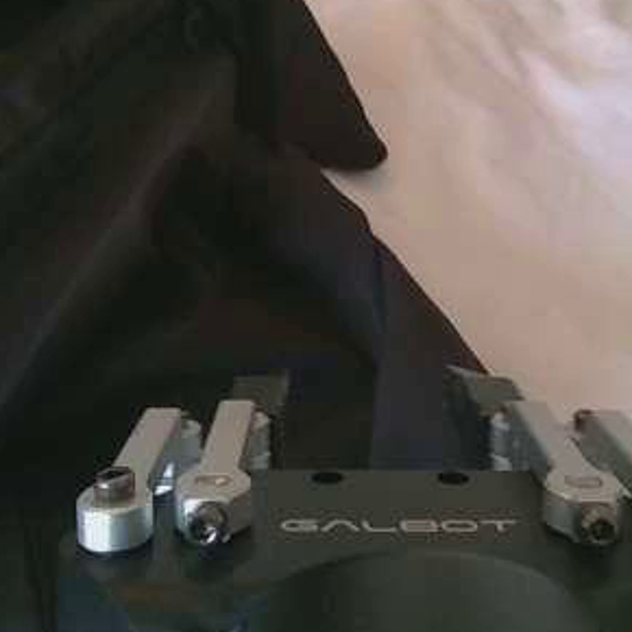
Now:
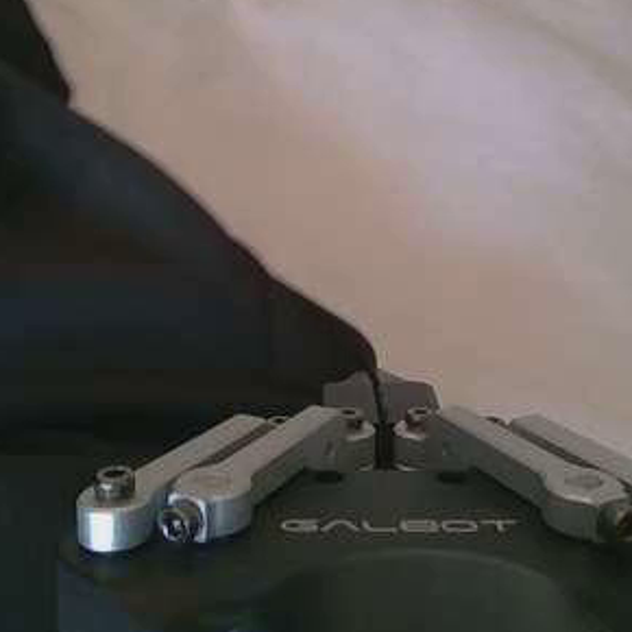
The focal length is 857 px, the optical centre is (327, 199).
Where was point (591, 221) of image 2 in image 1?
out of view
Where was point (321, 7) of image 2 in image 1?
[622, 77]
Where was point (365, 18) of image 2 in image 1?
out of view
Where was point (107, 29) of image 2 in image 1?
[426, 103]
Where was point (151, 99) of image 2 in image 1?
[472, 169]
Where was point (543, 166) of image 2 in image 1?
out of view
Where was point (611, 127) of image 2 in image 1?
out of view
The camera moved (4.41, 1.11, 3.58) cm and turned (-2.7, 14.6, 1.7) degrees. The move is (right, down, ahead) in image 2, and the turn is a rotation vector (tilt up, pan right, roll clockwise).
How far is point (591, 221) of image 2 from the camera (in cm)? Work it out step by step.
Match in image 1: out of view, so can't triangulate
Depth ≈ 39.1 cm
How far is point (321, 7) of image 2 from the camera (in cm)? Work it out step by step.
Match in image 1: (622, 77)
Lens distortion: small
Corrected for the turn = (622, 77) rotated by (2.7, -14.6, -1.7) degrees = (390, 37)
Shift in x = 390 − 321 = 69 px
Pixels from centre = 390 − 327 = 63 px
Depth = (focal length × move right − pixels from centre × move ahead) / shift = (857 × 4.41 − 63 × 3.58) / 69 = (3779.37 − 225.54) / 69 = 3553.83 / 69 = 51.5 cm
